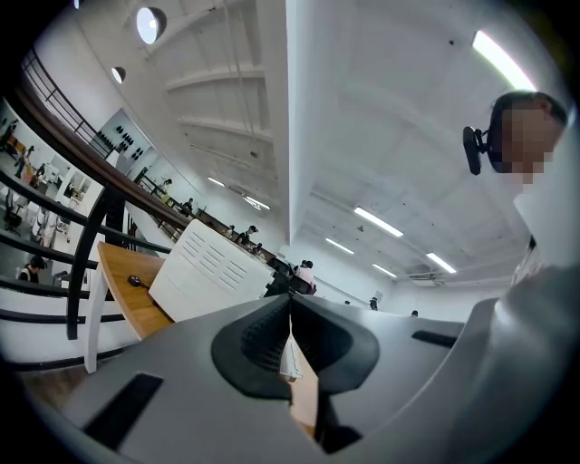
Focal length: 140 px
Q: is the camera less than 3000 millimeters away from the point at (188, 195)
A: nope
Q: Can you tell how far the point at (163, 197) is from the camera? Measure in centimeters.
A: 310.9 centimeters
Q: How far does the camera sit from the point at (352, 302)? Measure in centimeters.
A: 511.2 centimeters
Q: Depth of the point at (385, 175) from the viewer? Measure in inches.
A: 99.2 inches
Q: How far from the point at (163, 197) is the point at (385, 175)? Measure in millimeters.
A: 5803 millimeters
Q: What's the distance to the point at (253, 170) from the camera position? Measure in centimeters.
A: 463.6 centimeters
